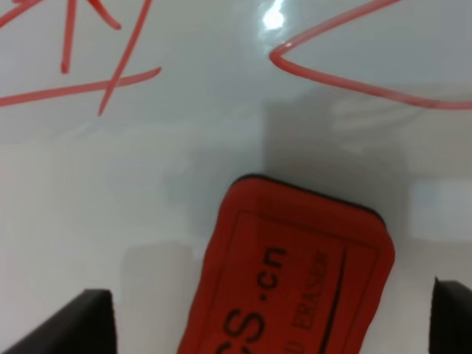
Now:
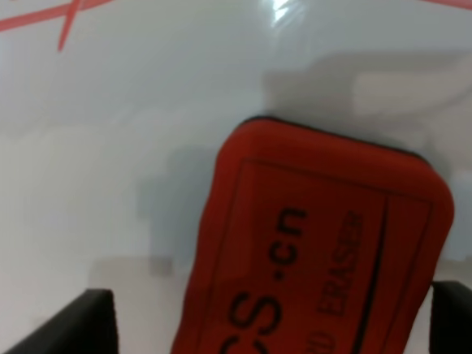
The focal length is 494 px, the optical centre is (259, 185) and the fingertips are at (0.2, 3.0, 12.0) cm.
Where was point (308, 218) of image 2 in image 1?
[287, 255]
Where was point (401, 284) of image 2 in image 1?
[353, 308]
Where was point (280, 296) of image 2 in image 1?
[264, 313]
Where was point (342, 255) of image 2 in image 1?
[311, 284]
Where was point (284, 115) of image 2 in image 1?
[272, 172]
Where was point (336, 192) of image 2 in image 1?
[307, 235]
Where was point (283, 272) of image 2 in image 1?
[266, 294]
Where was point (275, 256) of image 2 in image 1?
[261, 282]
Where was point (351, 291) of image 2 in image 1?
[317, 311]
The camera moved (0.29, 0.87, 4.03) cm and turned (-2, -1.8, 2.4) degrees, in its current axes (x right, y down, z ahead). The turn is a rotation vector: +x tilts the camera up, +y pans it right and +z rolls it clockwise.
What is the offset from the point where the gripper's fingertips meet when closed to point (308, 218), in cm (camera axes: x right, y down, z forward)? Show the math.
Match in image 1: (287, 255)
Lens distortion: small, but the shift is too small to rely on once the turn is undone
Estimated depth ≈ 12.3 cm
Right of the camera = (x − centre x) × depth ÷ focal length = (308 − 259) × 12.3 ÷ 494 = 1.2 cm
Down from the camera = (y − centre y) × depth ÷ focal length = (218 − 185) × 12.3 ÷ 494 = 0.8 cm
From the fingertips = (right, down, depth) − fingertips = (1.2, 0.8, 12.3) − (0.2, 3.0, 12.0) = (1.0, -2.2, 0.3) cm
Between the fingers? no
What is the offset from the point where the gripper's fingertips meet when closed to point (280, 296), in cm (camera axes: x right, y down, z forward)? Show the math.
Match in image 1: (264, 313)
Lens distortion: small
With the camera's turn undone = (264, 313) rotated by (2, 1.8, -2.4) degrees = (284, 294)
Parallax in x = 284 − 280 = 4 px, too small to triangulate
Estimated depth ≈ 12.8 cm
Right of the camera = (x − centre x) × depth ÷ focal length = (280 − 259) × 12.8 ÷ 494 = 0.5 cm
Down from the camera = (y − centre y) × depth ÷ focal length = (296 − 185) × 12.8 ÷ 494 = 2.9 cm
From the fingertips = (right, down, depth) − fingertips = (0.5, 2.9, 12.8) − (0.2, 3.0, 12.0) = (0.3, -0.1, 0.8) cm
Between the fingers? maybe
